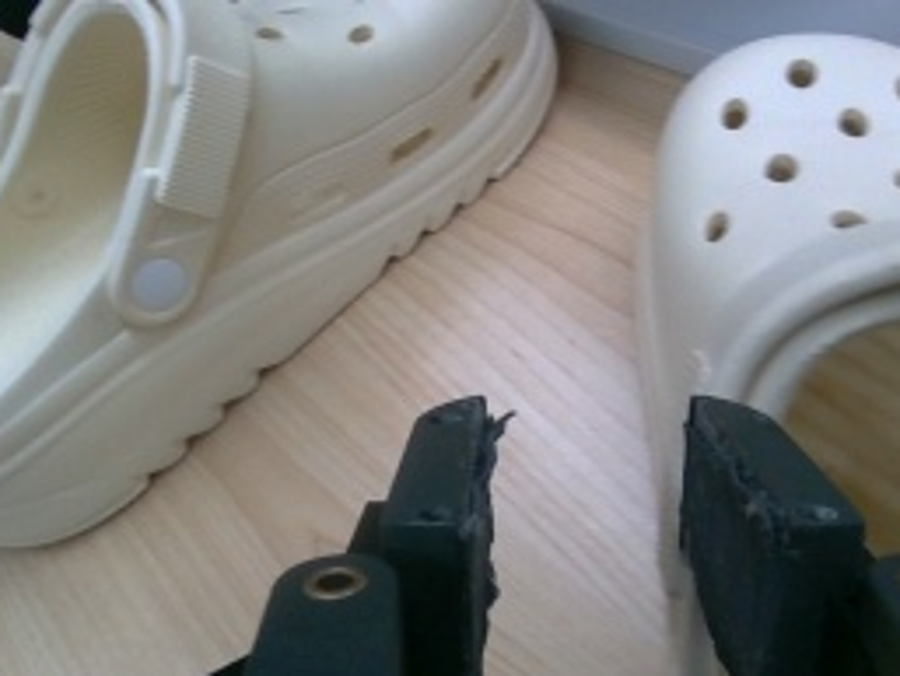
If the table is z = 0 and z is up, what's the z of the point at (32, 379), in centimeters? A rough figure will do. 5
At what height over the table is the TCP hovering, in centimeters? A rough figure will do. 9
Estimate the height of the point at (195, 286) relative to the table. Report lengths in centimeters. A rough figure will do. 5
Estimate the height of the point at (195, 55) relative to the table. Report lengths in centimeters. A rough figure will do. 9
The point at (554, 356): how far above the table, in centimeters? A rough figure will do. 0
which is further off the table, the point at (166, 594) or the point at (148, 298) point at (148, 298)
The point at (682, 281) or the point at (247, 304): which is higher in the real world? point at (682, 281)
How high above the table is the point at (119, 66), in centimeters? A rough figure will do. 7
